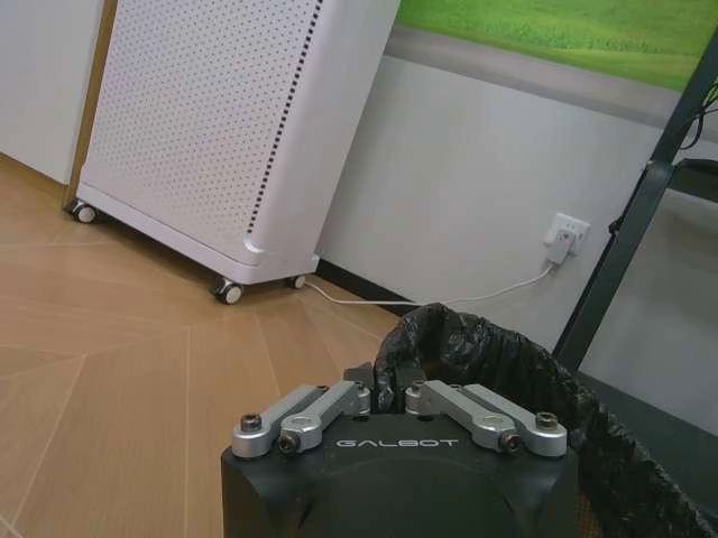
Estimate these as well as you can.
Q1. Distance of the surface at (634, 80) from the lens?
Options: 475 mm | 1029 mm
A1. 1029 mm

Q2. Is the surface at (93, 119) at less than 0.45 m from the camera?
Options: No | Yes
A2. No

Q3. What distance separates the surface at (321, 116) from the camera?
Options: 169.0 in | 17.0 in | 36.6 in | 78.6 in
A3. 36.6 in

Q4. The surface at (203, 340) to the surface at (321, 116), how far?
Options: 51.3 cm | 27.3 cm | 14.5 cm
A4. 51.3 cm

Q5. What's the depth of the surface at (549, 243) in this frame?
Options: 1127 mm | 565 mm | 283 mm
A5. 1127 mm

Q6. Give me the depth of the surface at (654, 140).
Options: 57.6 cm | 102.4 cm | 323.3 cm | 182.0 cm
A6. 102.4 cm

